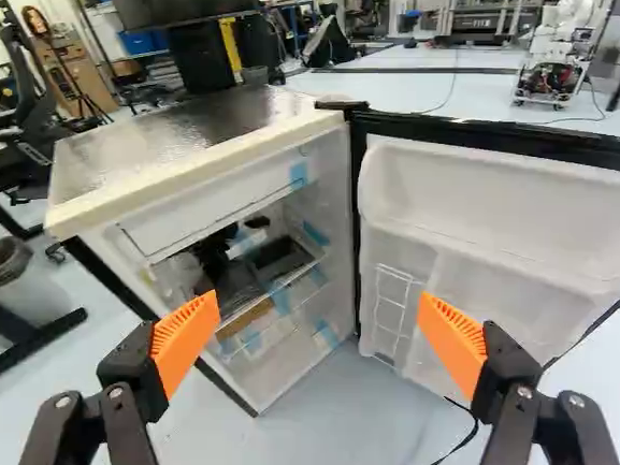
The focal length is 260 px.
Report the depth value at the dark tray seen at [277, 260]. ~78.3 centimeters
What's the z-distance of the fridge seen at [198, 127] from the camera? ~45.8 centimeters
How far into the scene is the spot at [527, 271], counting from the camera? ~35.0 centimeters
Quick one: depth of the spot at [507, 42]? ~455.5 centimeters
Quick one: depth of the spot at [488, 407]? ~10.5 centimeters
